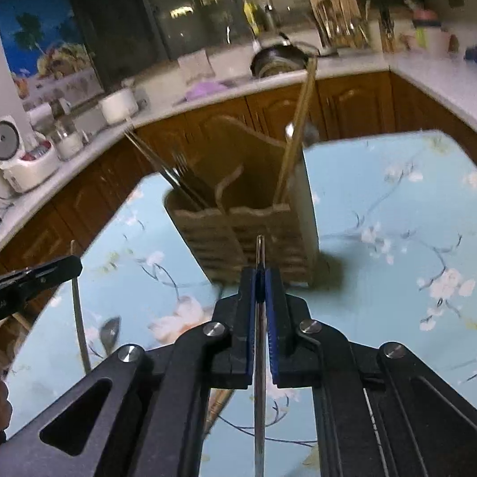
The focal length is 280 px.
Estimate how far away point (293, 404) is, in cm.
19.5
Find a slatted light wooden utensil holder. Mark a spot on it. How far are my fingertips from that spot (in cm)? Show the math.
Where the fingertips would meet: pixel (258, 279), depth ≈ 12.9 cm
Slatted light wooden utensil holder: pixel (242, 162), depth ≈ 30.0 cm
Ahead = object depth - fingertip depth = 30.0 - 12.9 = 17.1 cm
Right of the fingertips ≈ -1.7 cm
Down from the fingertips ≈ -8.2 cm
Total distance = √(ahead² + right² + down²) = √(17.1² + (-1.7)² + (-8.2)²) = 19.0 cm
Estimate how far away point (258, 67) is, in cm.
128.2
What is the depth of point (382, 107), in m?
1.152
